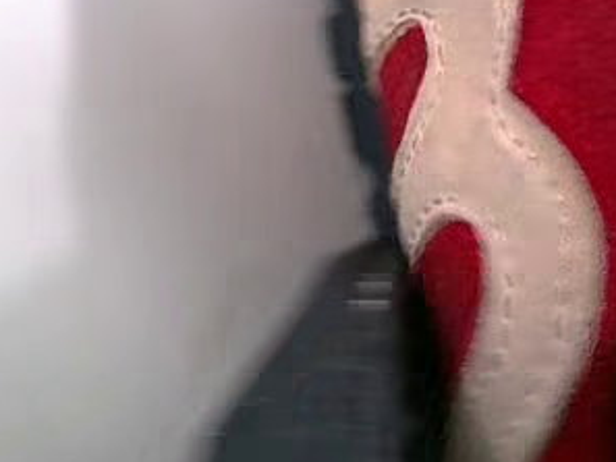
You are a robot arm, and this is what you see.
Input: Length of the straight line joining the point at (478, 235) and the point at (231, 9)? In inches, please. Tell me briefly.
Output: The distance from the point at (478, 235) to the point at (231, 9) is 1.9 inches.
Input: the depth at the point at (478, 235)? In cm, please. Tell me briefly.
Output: In camera coordinates, the point at (478, 235) has a depth of 7.1 centimetres.
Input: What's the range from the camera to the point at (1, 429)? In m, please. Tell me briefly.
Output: Along the camera's viewing axis, the point at (1, 429) is 0.081 metres out.
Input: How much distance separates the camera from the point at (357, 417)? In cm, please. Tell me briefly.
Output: Seen from the camera, the point at (357, 417) lies at a depth of 6.2 centimetres.
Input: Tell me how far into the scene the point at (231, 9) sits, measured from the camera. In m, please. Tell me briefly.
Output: The estimated depth of the point at (231, 9) from the camera is 0.101 metres.
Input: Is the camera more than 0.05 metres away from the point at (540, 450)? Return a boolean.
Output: true
